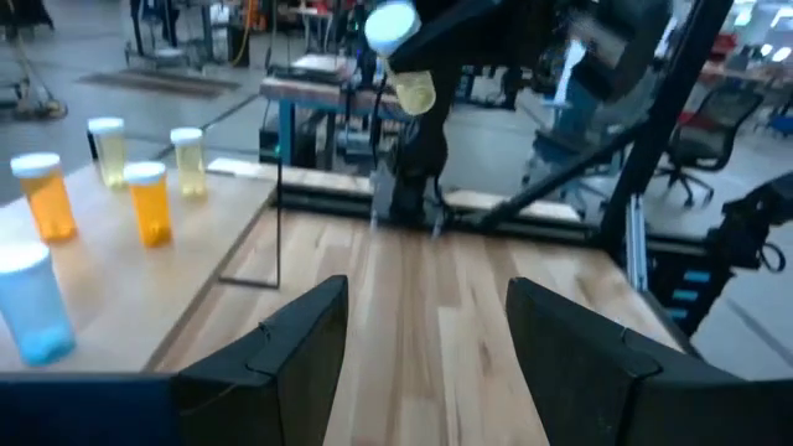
Input: The gripper must shift which way to line up with the white ribbed cap at 144,174, left or right?
Output: left
Input: In your own frame, how far and which ways do you need to move to touch the white bottle at 392,25?
Output: left 1.5 centimeters, up 8.4 centimeters and forward 14.5 centimeters
Input: The distance from the gripper fingertips to the yellow bottle at 34,166 is what?
Output: roughly 31.5 centimeters
